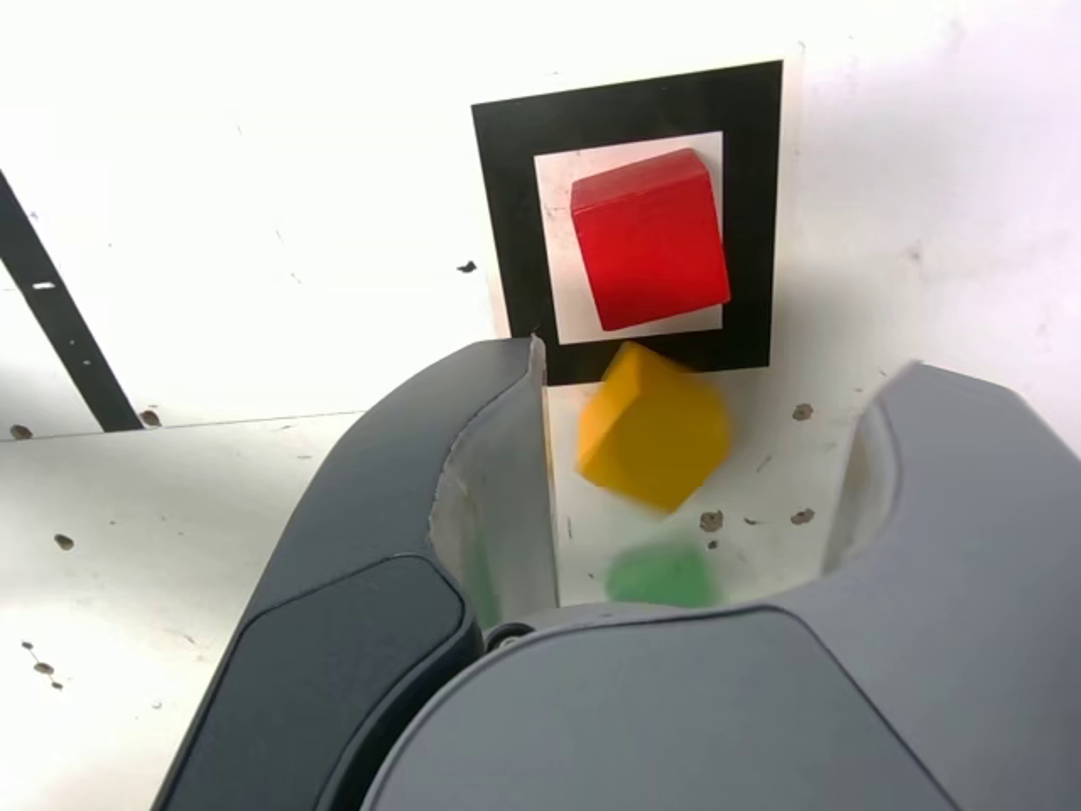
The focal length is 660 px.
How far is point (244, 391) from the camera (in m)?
0.275
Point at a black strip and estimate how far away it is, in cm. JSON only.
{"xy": [24, 254], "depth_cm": 24.8}
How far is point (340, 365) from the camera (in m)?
0.266
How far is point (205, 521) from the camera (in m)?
0.316
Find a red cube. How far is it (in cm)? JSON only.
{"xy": [644, 215], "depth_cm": 18.4}
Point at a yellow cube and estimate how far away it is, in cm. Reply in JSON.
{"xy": [654, 429], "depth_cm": 23.6}
